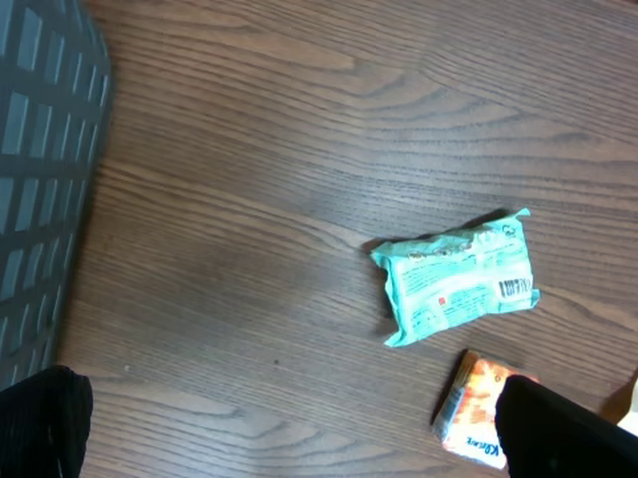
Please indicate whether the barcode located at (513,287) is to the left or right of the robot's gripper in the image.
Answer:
Right.
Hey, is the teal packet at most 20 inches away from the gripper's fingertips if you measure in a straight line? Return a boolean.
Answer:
True
